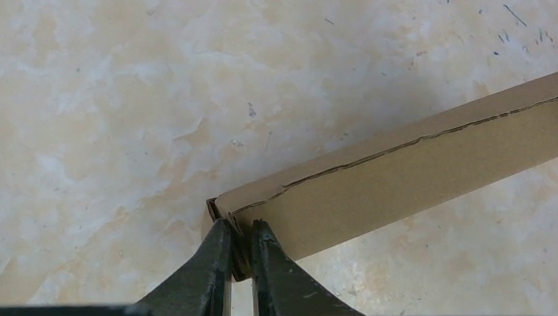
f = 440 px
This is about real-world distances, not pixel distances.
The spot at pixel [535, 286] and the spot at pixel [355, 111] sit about 17.5 cm from each other.
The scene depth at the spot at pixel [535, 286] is 31.5 cm.
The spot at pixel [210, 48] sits 30.3 cm from the camera.
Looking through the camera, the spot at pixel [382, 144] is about 17.8 cm away.
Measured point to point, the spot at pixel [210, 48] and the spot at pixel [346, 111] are 10.5 cm apart.
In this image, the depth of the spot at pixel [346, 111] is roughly 31.4 cm.
